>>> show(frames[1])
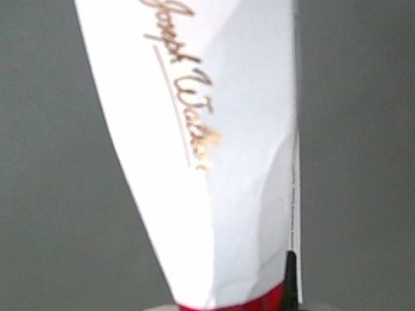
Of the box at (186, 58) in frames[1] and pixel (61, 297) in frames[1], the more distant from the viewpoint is pixel (61, 297) in frames[1].
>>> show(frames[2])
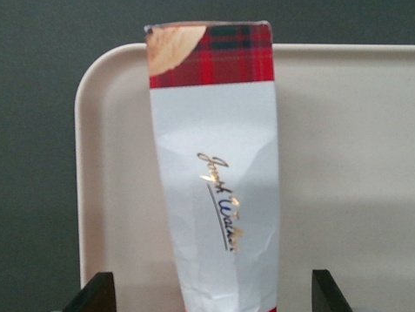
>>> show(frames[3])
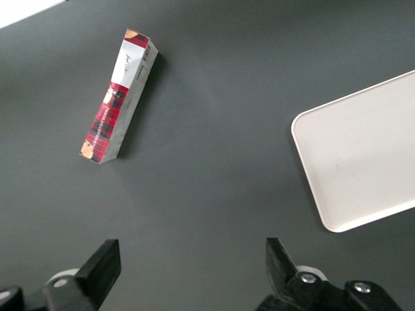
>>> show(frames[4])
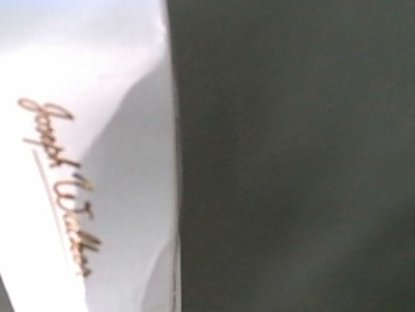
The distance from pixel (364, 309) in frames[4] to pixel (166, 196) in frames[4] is twelve centimetres.
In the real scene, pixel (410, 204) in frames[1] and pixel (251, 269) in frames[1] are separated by forty-six centimetres, point to point.
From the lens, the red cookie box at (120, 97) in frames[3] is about forty-three centimetres away.
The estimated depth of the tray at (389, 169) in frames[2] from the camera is eighteen centimetres.
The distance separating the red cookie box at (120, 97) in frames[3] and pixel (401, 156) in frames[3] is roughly fifty-six centimetres.
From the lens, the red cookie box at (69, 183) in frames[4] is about eight centimetres away.
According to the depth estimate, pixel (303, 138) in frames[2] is eighteen centimetres from the camera.
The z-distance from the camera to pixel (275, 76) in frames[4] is nineteen centimetres.
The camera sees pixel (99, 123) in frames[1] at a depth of fifty-four centimetres.
